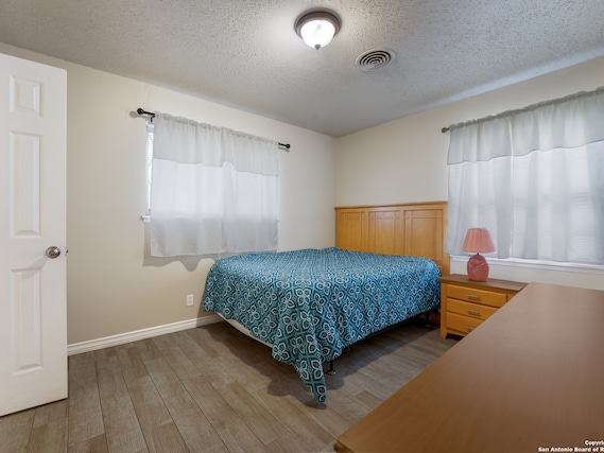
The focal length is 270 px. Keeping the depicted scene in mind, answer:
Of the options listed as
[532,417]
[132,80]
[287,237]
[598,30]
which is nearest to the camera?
[532,417]

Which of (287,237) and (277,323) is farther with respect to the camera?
(287,237)

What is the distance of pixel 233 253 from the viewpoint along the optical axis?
10.1ft

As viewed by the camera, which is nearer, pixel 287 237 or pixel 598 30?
pixel 598 30

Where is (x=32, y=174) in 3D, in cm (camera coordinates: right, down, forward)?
(-160, -31, 155)

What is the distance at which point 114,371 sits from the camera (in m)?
1.94

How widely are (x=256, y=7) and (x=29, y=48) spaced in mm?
1861

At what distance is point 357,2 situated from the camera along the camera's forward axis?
1.68m

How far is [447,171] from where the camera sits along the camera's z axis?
10.2ft

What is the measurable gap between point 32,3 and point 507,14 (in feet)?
9.79

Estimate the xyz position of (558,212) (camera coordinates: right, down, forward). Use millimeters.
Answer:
(2143, -115, 2393)

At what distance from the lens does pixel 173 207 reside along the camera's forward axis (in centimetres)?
261

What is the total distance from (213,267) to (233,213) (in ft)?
2.05

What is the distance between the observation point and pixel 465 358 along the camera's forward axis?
0.65 m

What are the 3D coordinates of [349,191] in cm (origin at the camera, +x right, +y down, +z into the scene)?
(70, -52, 413)

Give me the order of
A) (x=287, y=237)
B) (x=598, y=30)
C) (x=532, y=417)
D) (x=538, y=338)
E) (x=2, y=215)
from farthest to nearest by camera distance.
(x=287, y=237)
(x=598, y=30)
(x=2, y=215)
(x=538, y=338)
(x=532, y=417)

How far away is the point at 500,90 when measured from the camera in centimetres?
277

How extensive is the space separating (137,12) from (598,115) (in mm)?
3428

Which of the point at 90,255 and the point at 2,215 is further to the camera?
the point at 90,255

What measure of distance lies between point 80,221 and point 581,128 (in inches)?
165

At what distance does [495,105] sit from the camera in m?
2.80

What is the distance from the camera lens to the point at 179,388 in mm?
1766

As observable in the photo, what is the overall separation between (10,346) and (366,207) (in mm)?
3624
